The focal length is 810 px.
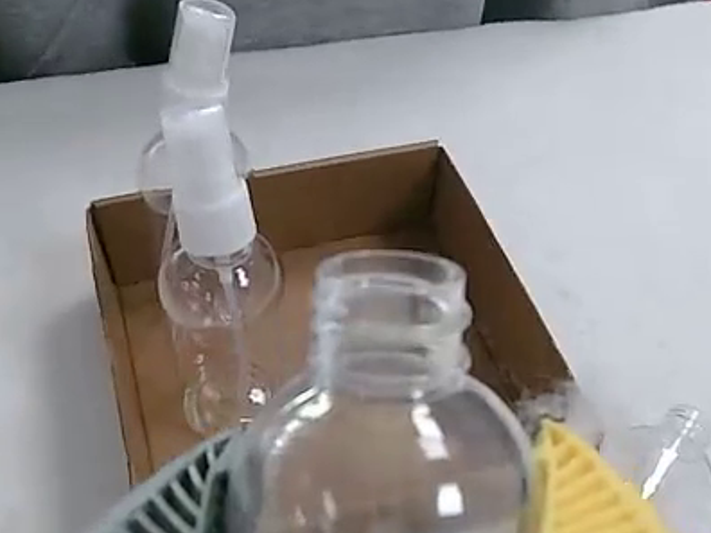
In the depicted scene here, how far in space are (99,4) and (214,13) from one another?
22.8 centimetres

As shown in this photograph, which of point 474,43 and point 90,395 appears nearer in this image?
point 90,395

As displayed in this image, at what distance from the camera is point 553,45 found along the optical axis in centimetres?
47.8

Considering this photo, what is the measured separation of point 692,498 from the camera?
1.014 feet

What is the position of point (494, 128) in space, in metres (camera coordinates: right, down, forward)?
(0.073, -0.073, 0.434)

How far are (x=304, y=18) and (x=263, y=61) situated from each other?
0.184 feet

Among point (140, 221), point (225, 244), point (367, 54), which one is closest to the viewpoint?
point (225, 244)

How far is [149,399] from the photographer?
1.044 ft

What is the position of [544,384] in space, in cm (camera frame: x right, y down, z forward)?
(7.2, 4.5, 31.5)

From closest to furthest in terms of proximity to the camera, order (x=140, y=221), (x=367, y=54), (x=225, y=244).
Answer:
(x=225, y=244), (x=140, y=221), (x=367, y=54)

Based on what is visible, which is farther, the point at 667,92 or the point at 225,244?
the point at 667,92

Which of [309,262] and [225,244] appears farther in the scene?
[309,262]

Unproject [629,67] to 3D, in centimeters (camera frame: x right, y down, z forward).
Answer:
(15.5, -11.3, 47.3)

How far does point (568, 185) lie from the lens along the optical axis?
0.415 meters

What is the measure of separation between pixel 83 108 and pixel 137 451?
0.203 meters

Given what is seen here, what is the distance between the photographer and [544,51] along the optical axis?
47.4 cm

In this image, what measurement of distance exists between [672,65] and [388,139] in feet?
0.590

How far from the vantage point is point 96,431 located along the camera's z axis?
1.017 feet

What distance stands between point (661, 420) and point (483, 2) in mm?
293

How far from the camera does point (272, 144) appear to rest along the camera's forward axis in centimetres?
41.0

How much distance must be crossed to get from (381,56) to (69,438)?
0.875 ft

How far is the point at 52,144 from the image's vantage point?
1.288 ft

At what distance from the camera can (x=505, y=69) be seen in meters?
0.463
